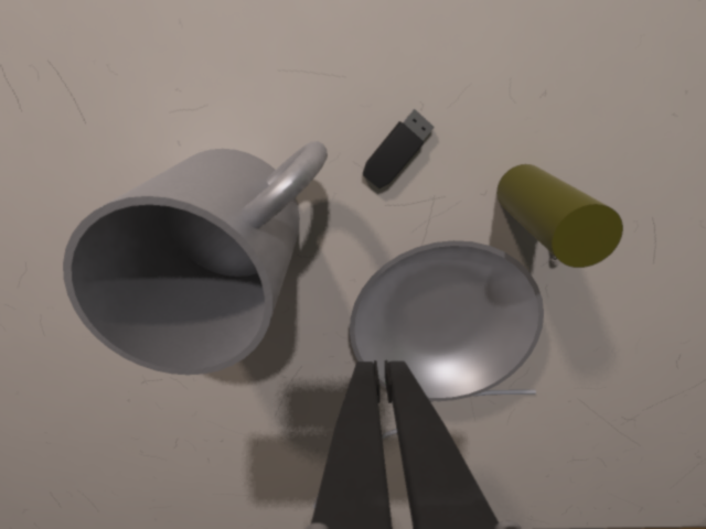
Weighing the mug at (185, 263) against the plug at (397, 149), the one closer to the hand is the plug.
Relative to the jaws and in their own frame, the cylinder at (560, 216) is 7.3cm to the right, 5.4cm up and 2.5cm forward.
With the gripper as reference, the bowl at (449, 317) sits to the right.
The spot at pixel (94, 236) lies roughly 12.3cm from the fingertips.
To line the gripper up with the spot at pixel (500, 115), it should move 6.7cm to the right and 9.8cm up.
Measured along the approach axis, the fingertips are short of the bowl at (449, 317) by 10.7cm.
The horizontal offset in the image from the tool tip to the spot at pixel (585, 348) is 14.8cm to the right.
